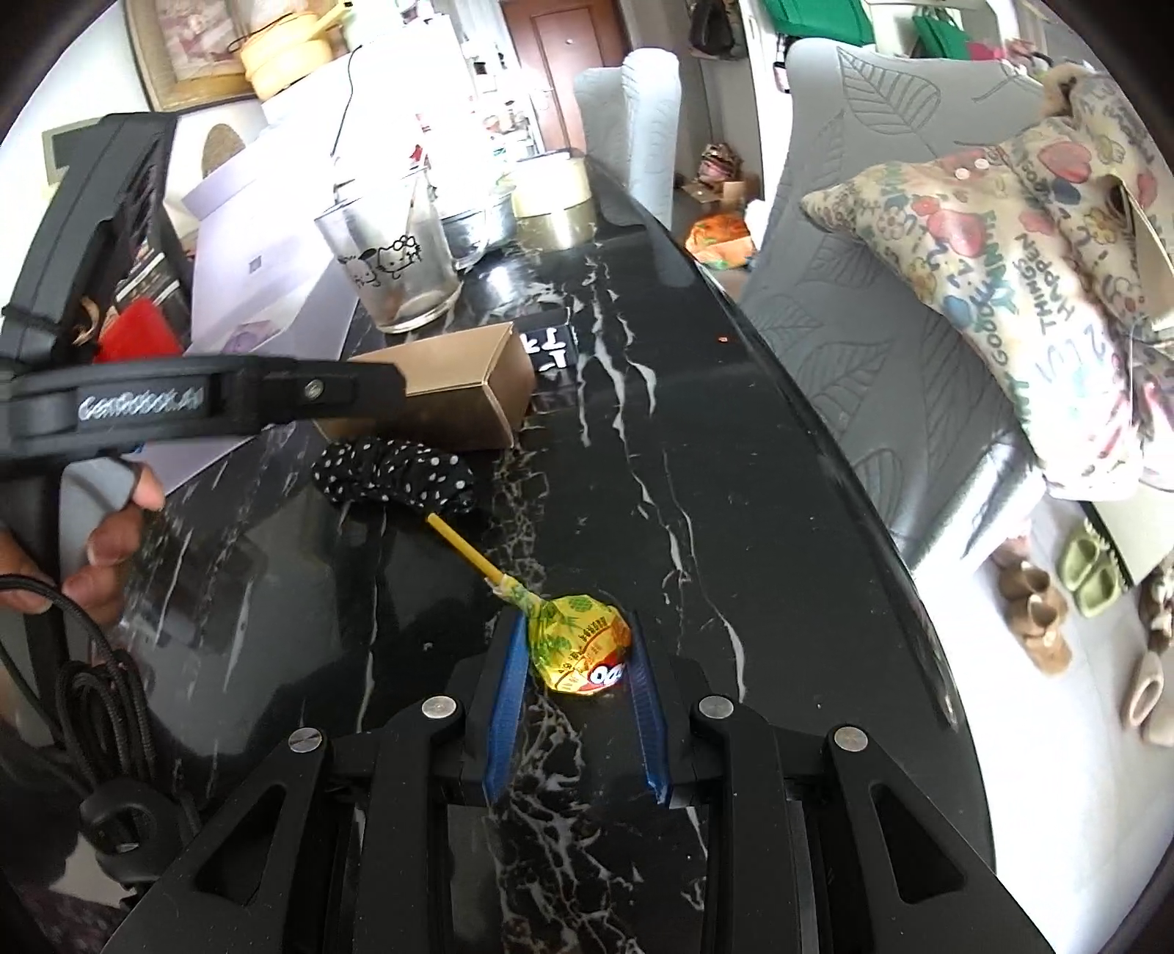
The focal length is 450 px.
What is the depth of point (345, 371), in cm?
12.0
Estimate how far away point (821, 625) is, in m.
0.117
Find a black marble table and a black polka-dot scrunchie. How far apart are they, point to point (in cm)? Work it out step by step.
Black marble table: at (733, 454), depth: about 16.4 cm
Black polka-dot scrunchie: at (397, 474), depth: about 16.7 cm
Difference across the image: about 13.0 cm
Depth difference = 16.7 - 16.4 = 0.3 cm
Total distance = sqrt(difference across the image^2 + depth difference^2) = sqrt(13.0^2 + 0.3^2) = 13.0 cm
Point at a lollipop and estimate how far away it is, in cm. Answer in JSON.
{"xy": [580, 645], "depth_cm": 10.6}
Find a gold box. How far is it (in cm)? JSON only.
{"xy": [469, 377], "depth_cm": 16.5}
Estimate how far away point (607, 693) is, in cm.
12.1
